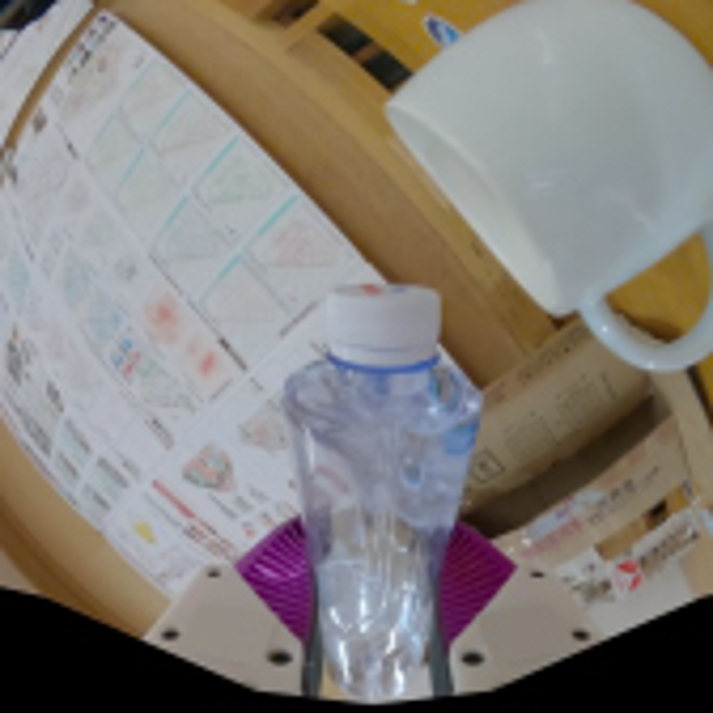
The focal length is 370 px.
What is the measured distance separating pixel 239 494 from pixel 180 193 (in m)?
0.532

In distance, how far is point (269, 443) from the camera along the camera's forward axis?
22.88 inches

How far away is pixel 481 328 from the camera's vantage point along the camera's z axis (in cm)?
48.3

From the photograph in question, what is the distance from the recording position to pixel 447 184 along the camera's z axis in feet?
0.400

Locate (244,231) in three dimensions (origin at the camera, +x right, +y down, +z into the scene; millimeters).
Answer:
(-149, -166, 457)

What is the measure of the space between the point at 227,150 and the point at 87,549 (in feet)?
4.682

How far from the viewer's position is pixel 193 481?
26.04 inches

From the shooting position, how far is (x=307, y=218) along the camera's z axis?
43.8 centimetres

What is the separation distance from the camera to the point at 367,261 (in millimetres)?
452

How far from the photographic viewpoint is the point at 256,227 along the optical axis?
0.452 metres

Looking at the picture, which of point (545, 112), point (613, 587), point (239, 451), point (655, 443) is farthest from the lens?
point (239, 451)

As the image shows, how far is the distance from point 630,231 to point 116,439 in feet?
2.822

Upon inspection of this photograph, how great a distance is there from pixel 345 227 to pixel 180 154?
268 millimetres

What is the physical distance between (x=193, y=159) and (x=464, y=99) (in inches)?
19.25

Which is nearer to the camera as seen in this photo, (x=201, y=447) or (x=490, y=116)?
(x=490, y=116)

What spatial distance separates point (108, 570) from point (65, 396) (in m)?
0.851

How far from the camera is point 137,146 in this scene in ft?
1.378

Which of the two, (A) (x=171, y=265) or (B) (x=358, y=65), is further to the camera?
(A) (x=171, y=265)

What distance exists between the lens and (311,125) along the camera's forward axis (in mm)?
407

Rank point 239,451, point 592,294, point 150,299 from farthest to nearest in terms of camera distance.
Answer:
point 239,451
point 150,299
point 592,294

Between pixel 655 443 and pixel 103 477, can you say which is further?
pixel 103 477

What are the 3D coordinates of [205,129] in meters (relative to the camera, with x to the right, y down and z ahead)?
(-0.209, -0.311, 0.405)

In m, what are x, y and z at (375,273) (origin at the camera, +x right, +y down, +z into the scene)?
(0.023, -0.101, 0.447)
